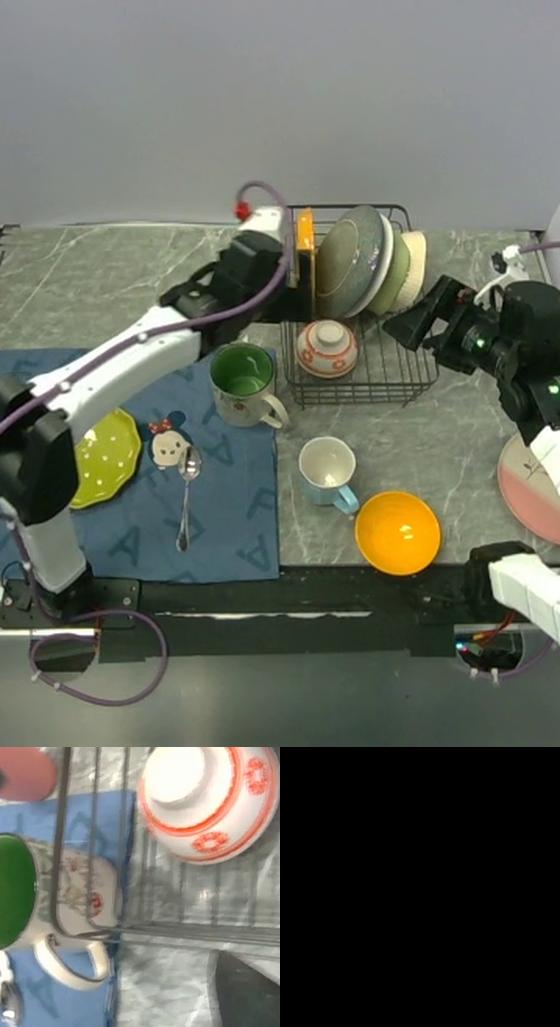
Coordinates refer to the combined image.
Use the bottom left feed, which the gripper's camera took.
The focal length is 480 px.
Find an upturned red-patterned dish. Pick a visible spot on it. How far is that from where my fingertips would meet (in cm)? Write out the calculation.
Where the fingertips would meet: pixel (84, 962), depth ≈ 14.9 cm
Upturned red-patterned dish: pixel (208, 795), depth ≈ 33.1 cm
Ahead = object depth - fingertip depth = 33.1 - 14.9 = 18.2 cm
Right of the fingertips ≈ 7.9 cm
Down from the fingertips ≈ -9.3 cm
Distance = sqrt(ahead^2 + right^2 + down^2) = sqrt(18.2^2 + 7.9^2 + (-9.3)^2) = 21.9 cm
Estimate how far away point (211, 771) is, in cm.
32.8
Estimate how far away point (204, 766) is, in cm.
32.4
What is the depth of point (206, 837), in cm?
34.8
